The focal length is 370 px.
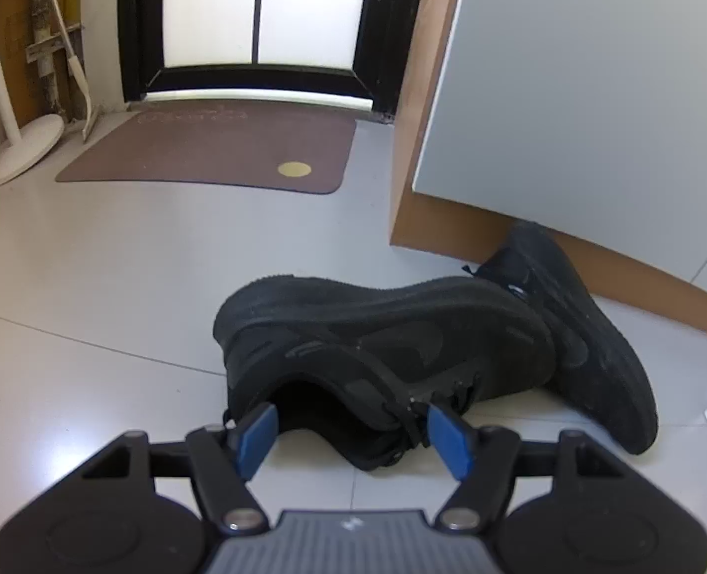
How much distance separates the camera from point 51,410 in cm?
25.2

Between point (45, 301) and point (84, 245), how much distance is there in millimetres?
106

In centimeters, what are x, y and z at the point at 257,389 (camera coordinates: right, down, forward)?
(-6.3, 6.6, 22.8)

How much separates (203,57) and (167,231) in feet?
1.996

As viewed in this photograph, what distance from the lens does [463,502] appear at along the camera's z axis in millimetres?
60

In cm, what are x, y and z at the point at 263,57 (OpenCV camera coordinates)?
(-21.7, -56.9, 75.9)

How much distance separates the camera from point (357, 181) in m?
0.592

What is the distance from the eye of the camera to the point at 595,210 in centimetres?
37.5

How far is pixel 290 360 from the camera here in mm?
229

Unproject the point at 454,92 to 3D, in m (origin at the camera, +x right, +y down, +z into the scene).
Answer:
(0.097, -0.193, 0.316)

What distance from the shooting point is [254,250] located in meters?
0.442

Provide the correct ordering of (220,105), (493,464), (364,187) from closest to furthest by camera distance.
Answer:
(493,464) → (364,187) → (220,105)

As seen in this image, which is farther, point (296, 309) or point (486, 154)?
point (486, 154)

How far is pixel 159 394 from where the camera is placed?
291 mm

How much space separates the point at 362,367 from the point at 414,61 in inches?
21.42

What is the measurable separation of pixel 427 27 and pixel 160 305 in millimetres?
500

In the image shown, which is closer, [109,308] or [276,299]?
[276,299]

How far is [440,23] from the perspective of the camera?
11.99 inches

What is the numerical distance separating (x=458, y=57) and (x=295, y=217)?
301 mm

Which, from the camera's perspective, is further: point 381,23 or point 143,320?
point 381,23

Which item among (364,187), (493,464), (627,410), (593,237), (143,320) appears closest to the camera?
(493,464)

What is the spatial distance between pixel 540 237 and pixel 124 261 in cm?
49.4

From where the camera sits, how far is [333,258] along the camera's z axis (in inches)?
17.64
